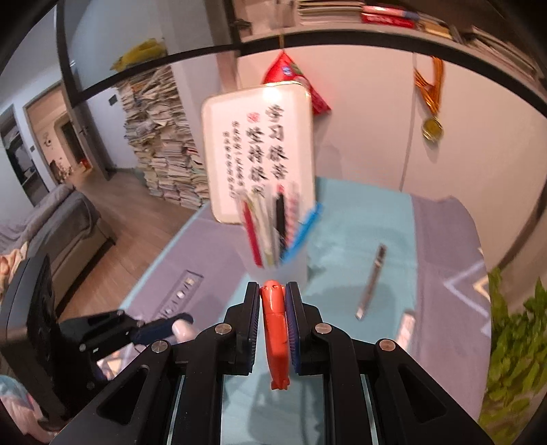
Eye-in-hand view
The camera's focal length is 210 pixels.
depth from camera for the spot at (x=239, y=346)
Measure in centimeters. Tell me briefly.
The range from the camera to the spot at (x=239, y=346) is 7.2 centimeters.
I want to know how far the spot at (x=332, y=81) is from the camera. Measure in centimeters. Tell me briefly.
From where the picture was taken, the spot at (x=332, y=81) is about 43.7 centimeters away.
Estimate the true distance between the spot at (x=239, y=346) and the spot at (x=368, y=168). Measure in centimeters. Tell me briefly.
Straight-line distance, the spot at (x=239, y=346) to the spot at (x=368, y=168): 63.9 centimeters.
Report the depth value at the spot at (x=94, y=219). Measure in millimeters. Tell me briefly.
The camera is separated from the spot at (x=94, y=219) by 1045 millimeters.
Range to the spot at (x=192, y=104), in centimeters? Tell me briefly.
Measured from the camera, the spot at (x=192, y=104) is 62.7 centimeters away.
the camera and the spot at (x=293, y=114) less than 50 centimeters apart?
yes
